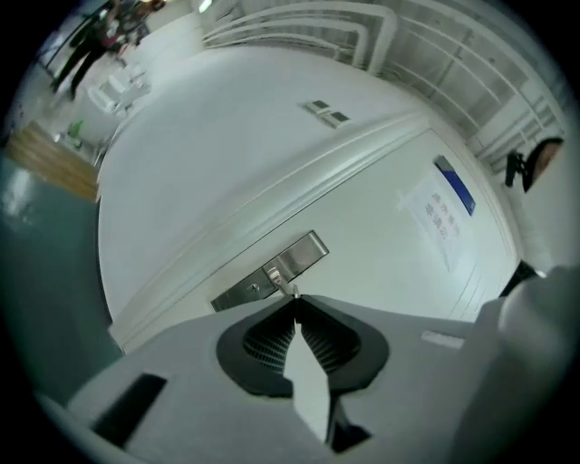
### the camera and the spot at pixel (232, 217) less than 15 cm apart?
(a) Yes
(b) No
b

### At what distance from the camera does the lock plate at (298, 260) appear?
(a) 31.6 cm
(b) 17.8 cm
a

### Less than 20 cm between the lens and the spot at pixel (335, 205)?
(a) Yes
(b) No
b

